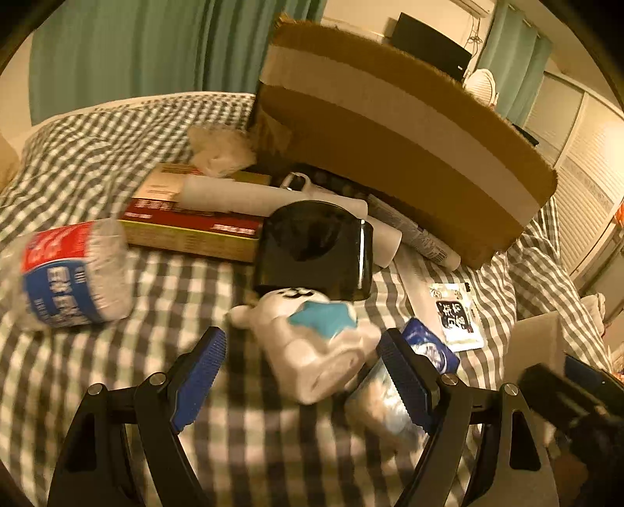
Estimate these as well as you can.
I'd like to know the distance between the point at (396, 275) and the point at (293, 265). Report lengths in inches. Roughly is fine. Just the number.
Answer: 4
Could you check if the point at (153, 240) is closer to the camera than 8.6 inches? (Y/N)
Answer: Y
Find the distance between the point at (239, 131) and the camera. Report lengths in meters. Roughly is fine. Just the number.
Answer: 0.19
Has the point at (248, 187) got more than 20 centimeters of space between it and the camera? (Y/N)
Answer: N
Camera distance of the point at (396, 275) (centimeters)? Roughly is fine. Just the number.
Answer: 19
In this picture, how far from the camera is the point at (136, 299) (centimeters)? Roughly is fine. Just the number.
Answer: 13
